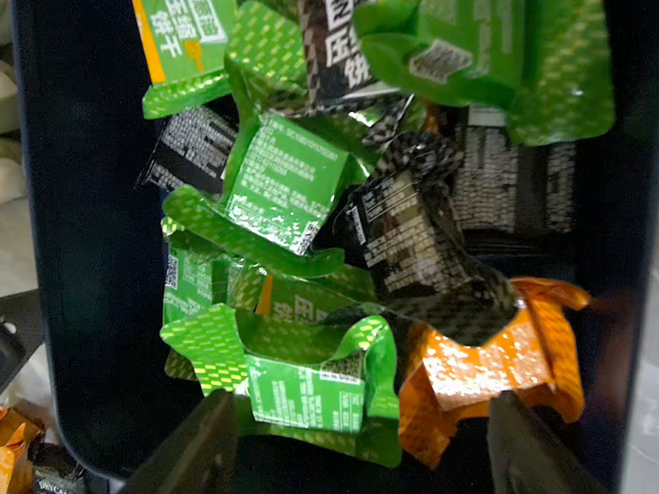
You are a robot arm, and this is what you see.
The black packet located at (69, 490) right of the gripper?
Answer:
No.
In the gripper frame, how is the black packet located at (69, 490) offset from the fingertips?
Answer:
16.1cm left, 14.5cm down, 5.4cm forward.
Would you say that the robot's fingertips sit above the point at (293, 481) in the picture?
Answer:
Yes.
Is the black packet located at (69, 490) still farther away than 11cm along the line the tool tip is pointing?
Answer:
No.
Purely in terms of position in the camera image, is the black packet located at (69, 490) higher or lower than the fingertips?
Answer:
Lower.
